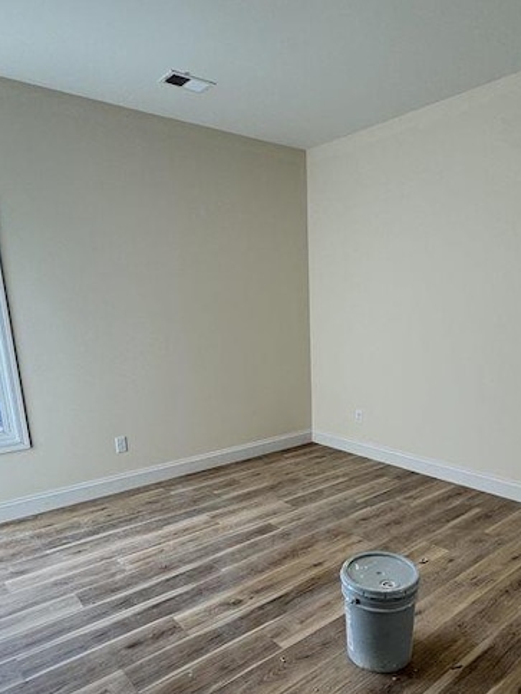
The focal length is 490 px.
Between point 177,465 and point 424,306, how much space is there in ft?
7.95

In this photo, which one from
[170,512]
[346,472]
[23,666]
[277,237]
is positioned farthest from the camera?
[277,237]

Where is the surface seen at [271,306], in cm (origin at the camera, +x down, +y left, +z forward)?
(-33, -14, 465)

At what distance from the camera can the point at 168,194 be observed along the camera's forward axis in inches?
160

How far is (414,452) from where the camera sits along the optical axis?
12.9 ft

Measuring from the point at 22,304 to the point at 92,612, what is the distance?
2.10m

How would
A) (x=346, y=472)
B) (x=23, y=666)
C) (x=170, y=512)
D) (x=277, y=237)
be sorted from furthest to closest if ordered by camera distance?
(x=277, y=237), (x=346, y=472), (x=170, y=512), (x=23, y=666)

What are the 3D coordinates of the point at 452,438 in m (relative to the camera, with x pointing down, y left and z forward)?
(0.74, -1.53, 3.63)

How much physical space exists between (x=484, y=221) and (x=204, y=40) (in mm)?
2028

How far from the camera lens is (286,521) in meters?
3.10

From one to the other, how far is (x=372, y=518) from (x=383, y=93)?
9.44ft

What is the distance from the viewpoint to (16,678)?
73.0 inches

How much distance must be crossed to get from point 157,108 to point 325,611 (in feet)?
11.6

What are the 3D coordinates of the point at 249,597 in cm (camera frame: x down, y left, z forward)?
(126, 5, 226)

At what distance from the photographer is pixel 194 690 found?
1685 mm

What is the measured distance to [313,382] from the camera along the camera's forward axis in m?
4.94

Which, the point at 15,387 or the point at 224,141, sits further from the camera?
the point at 224,141

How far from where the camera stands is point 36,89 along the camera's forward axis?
356 cm

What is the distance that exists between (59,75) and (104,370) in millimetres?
1843

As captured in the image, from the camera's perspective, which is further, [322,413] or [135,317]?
[322,413]

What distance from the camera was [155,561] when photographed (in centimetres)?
269

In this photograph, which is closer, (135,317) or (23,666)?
(23,666)

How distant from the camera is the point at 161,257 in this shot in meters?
4.03
